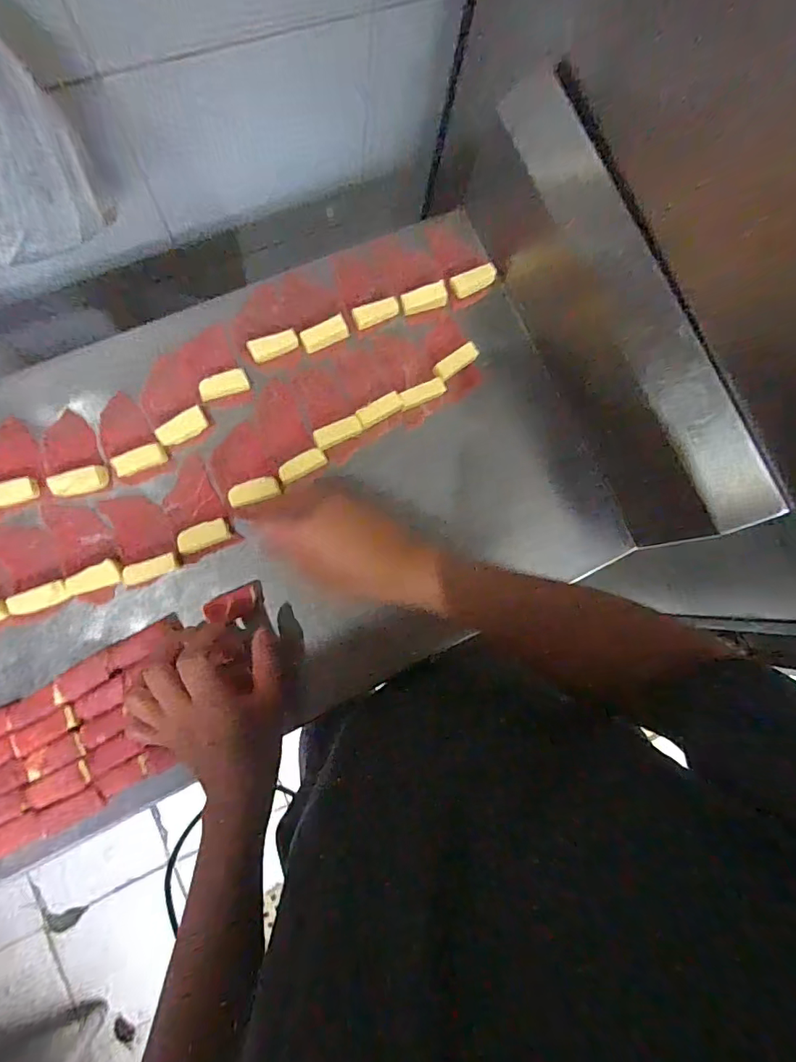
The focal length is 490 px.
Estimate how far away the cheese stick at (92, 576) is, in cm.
45.7
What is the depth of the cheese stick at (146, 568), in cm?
46.6
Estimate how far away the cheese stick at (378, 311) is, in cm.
51.7
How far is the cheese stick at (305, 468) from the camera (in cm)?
48.8
